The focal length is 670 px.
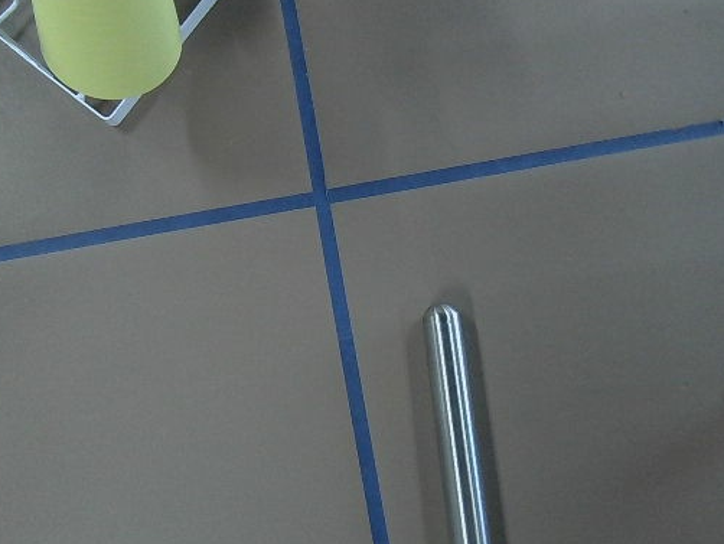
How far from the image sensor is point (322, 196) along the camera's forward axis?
440 mm

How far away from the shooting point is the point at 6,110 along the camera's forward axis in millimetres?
441

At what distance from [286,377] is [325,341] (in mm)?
34

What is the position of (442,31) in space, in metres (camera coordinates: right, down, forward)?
(0.053, -0.160, 0.453)

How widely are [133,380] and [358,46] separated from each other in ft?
0.87

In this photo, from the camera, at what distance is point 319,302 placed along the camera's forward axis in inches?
17.03

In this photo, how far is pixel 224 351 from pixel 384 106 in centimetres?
19.2

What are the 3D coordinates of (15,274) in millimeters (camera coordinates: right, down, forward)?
(-228, 2, 430)

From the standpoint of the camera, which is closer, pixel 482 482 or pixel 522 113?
pixel 482 482

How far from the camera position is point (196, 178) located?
439 millimetres

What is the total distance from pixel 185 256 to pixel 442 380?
0.18m

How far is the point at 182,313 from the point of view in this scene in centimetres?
43.0

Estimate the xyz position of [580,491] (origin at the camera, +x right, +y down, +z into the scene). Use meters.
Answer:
(0.136, 0.137, 0.423)

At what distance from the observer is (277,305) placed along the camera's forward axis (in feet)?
1.42

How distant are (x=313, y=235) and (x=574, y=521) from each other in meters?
0.24

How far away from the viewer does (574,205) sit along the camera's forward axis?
1.450ft

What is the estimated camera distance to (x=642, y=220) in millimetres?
442

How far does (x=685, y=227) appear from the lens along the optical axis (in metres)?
0.44

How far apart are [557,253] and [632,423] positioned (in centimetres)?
11.6
